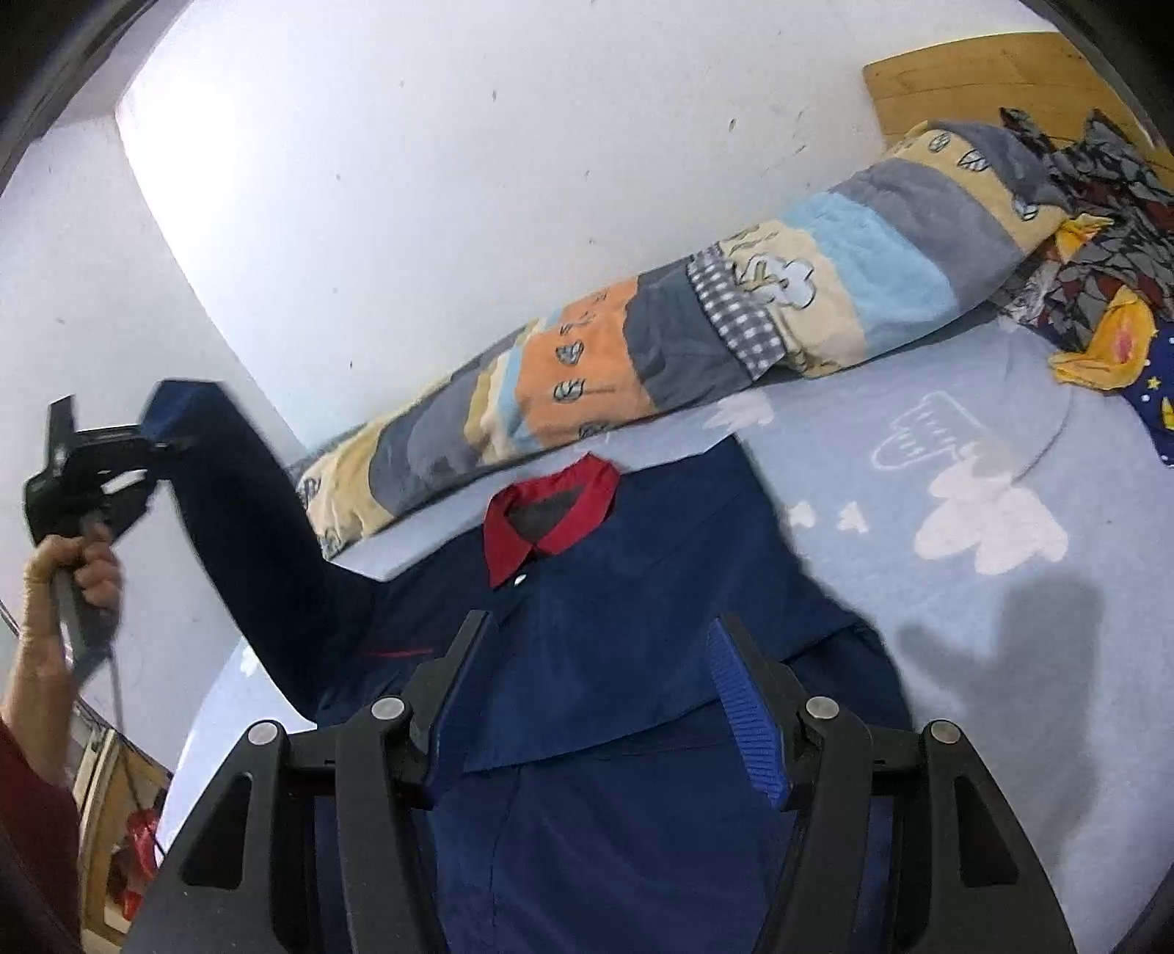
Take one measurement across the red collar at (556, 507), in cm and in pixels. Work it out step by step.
Physical span: about 17.7 cm
Opposite edges: (483, 548), (619, 473)
Span in pixels = sqrt((619 - 483)^2 + (548 - 473)^2) = 155 px
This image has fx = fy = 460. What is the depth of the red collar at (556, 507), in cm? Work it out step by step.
Depth = focal length * physical span / span in pixels = 460 * 17.7 / 155 = 52.5 cm
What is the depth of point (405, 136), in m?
0.714
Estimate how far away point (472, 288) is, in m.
0.977
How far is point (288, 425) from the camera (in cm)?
120.7
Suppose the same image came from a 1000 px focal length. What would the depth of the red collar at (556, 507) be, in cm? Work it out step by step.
Depth = focal length * physical span / span in pixels = 1000 * 17.7 / 155 = 114.2 cm
